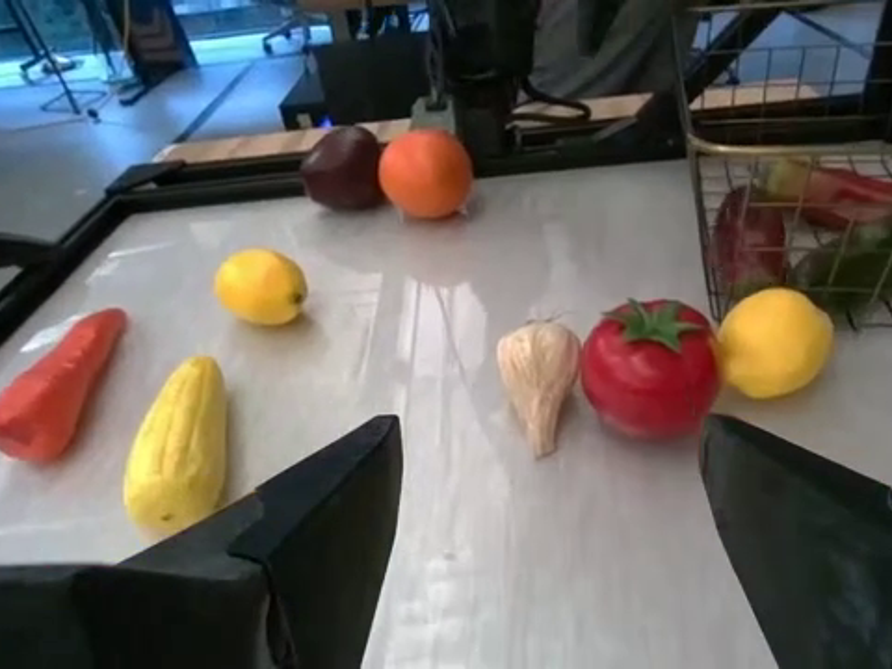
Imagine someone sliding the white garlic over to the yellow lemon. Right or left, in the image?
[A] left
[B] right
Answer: B
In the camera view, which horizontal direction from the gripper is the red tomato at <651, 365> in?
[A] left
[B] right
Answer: B
